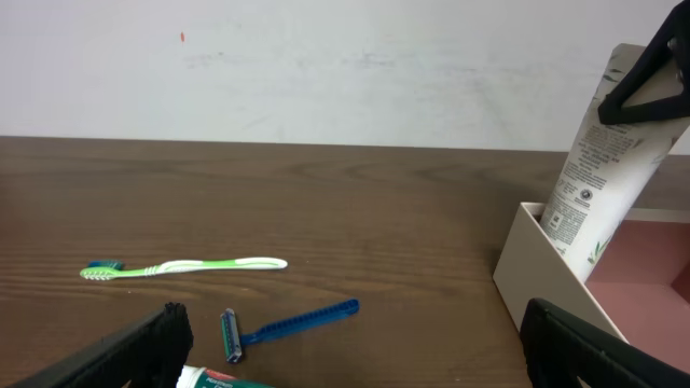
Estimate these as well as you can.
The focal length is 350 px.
how far from the toothbrush seen at (x=104, y=269) are the gripper tips right now
1: 124 cm
2: 239 cm
3: 33 cm
4: 64 cm
3

Right or left: which way to slide the gripper toward the blue razor?
1: left
2: right
1

Based on the wrist camera, what up or down move of the end effector aligns it with the blue razor?
1: down 15 cm
2: up 15 cm
1

What's the z-distance of the blue razor from the camera?
1: 57 cm
2: 7 cm
3: 29 cm
4: 14 cm
3

